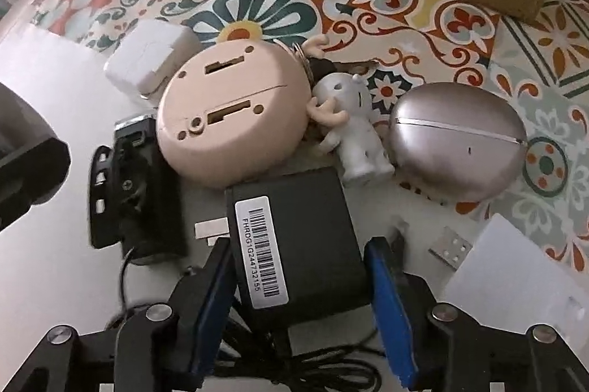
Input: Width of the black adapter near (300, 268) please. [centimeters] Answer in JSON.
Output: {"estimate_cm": 3.9}
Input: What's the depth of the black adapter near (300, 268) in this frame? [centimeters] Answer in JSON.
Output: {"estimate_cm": 10.3}
